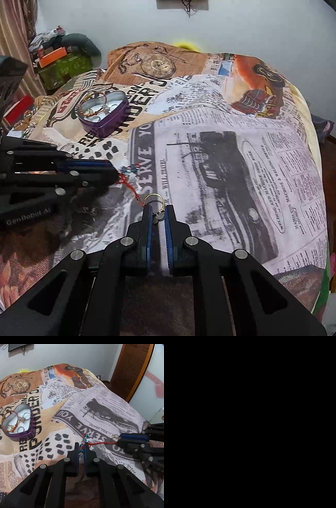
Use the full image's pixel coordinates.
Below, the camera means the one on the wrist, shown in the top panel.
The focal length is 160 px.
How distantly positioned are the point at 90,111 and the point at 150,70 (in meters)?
0.345

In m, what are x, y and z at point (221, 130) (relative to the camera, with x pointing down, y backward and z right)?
(-0.052, -0.207, 0.074)

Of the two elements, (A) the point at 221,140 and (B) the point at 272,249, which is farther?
(A) the point at 221,140

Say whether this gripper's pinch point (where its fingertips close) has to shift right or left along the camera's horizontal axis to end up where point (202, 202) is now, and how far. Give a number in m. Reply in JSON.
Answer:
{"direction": "right", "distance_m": 0.040}

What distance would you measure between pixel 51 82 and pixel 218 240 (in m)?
1.905

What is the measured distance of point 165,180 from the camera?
0.153 meters

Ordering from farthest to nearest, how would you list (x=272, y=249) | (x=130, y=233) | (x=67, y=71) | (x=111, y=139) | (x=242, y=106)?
(x=67, y=71) → (x=242, y=106) → (x=111, y=139) → (x=272, y=249) → (x=130, y=233)

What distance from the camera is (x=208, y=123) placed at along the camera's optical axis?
0.209m

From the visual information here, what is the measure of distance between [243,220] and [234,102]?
272 millimetres

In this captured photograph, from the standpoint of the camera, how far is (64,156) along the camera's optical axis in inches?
5.15

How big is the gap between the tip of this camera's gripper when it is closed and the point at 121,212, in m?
0.031

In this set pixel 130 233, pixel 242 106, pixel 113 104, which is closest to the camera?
pixel 130 233

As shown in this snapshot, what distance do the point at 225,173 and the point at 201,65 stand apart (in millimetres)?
595

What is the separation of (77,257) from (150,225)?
0.158ft

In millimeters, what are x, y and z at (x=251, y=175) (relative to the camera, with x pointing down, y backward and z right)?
(8, -174, 101)

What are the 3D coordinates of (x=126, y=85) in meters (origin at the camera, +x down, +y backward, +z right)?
(-0.285, -0.480, -0.136)

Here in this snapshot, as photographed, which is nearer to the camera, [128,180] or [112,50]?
[128,180]

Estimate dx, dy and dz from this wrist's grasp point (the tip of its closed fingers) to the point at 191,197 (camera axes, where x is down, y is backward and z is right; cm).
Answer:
(-1.2, -1.4, 3.0)

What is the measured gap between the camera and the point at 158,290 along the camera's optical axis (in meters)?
0.079

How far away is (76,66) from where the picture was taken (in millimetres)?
1180

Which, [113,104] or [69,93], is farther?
[69,93]

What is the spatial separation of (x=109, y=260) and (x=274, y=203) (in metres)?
0.176

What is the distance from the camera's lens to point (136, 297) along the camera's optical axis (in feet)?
0.239

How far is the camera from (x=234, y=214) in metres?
0.134

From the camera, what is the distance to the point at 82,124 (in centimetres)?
25.7

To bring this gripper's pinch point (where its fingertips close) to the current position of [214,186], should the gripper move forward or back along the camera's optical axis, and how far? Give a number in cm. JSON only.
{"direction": "forward", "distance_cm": 2.6}

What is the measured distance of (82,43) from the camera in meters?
1.023
